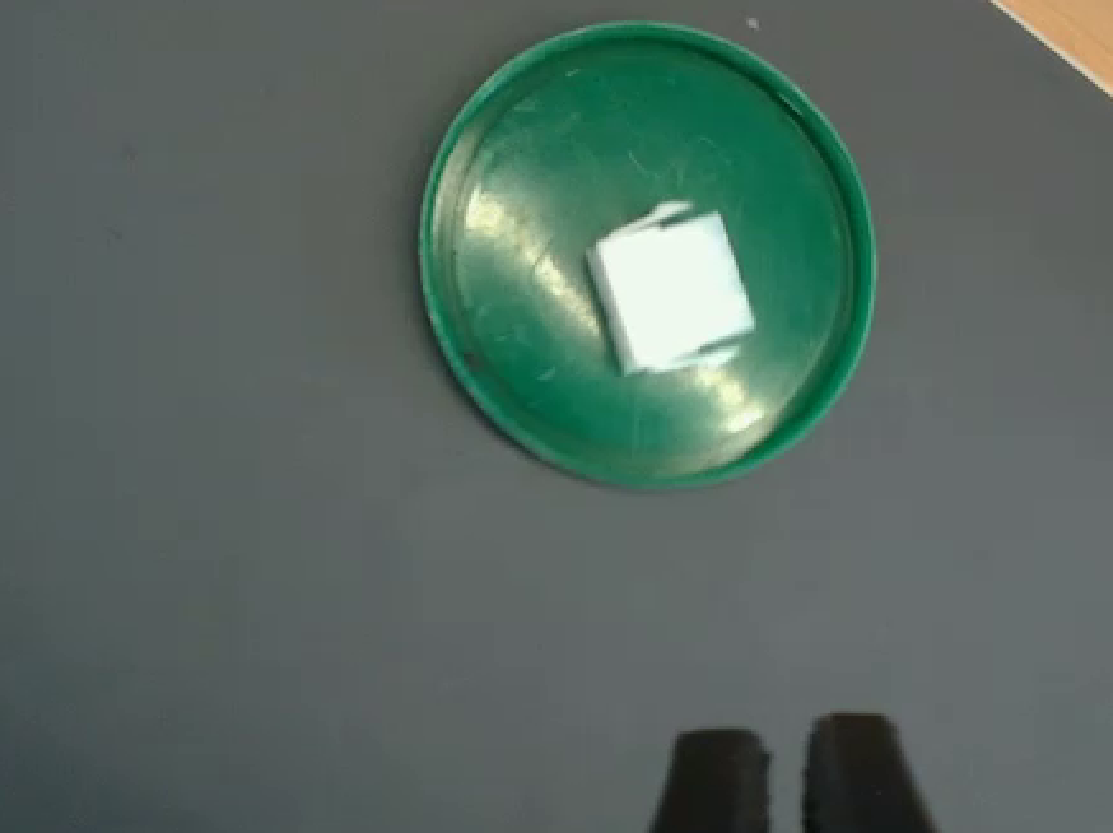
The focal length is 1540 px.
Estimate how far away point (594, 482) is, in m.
0.292
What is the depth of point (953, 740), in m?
0.306
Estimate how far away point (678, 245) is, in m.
0.295
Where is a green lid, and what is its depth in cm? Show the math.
Location: (620, 118)
Edges: (648, 24), (648, 485)
Apparent span = 485 − 24 = 461 px
Real span ≈ 8.7 cm
Depth = focal length × real span ÷ apparent span = 1540 × 8.7 ÷ 461 = 29.1 cm
